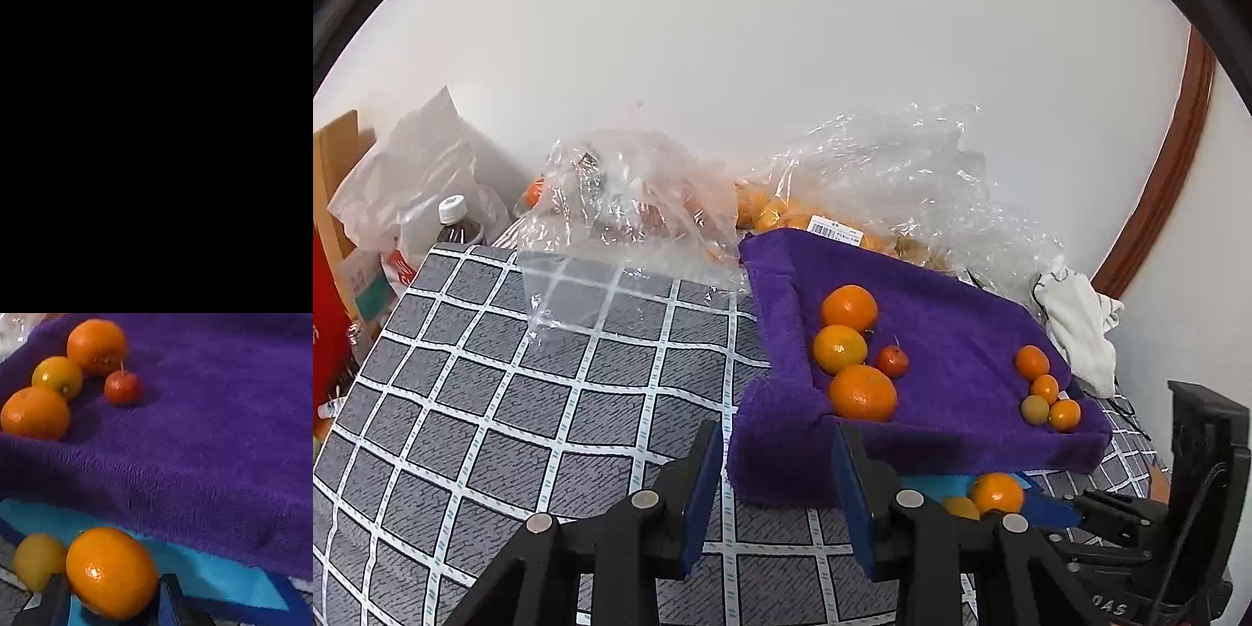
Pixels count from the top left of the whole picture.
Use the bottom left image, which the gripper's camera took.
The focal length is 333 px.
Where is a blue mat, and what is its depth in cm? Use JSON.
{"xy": [220, 580], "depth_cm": 12.6}
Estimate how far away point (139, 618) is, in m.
0.125
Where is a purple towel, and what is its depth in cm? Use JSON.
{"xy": [214, 412], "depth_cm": 18.4}
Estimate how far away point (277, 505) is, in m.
0.103
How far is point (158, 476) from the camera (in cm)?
11.9
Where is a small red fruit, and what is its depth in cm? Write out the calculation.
Position in the image: (123, 387)
Opposite edges: (103, 388), (142, 388)
Size in pixels = 142 − 103 = 39 px
Actual size ≈ 2.4 cm
Distance from the camera = focal length × actual size / size in pixels = 333 × 2.4 / 39 = 20.5 cm
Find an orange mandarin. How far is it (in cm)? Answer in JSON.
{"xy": [111, 570], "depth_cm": 10.7}
